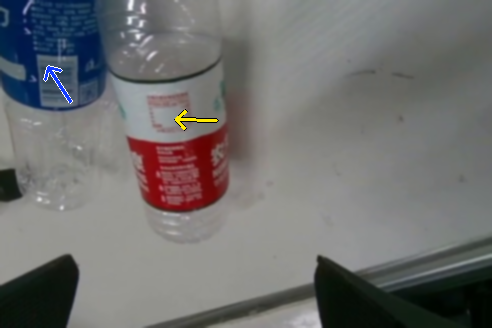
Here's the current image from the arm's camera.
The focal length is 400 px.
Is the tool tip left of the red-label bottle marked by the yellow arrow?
nope
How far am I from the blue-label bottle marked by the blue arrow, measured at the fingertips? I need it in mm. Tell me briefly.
Something like 148 mm.
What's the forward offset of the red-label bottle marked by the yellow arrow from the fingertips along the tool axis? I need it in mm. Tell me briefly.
93 mm along the approach axis.
